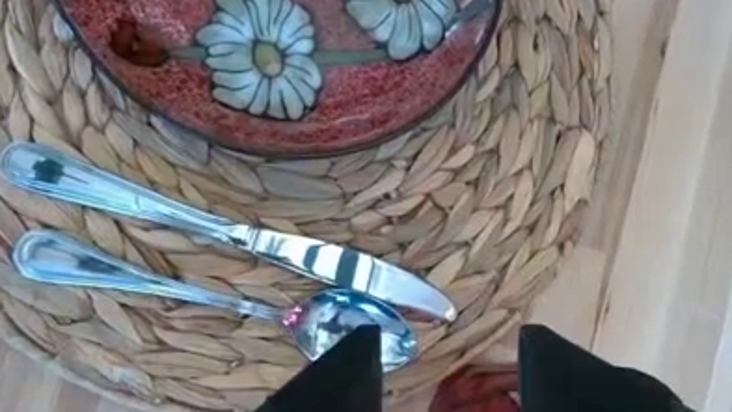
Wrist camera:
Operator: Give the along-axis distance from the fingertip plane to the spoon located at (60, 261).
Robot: 15.0 cm
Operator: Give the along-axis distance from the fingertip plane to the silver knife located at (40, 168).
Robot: 16.2 cm
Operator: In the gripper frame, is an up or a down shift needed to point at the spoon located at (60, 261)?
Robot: down
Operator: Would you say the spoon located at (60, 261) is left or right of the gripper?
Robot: left
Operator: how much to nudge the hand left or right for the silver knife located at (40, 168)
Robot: 16.6 cm left
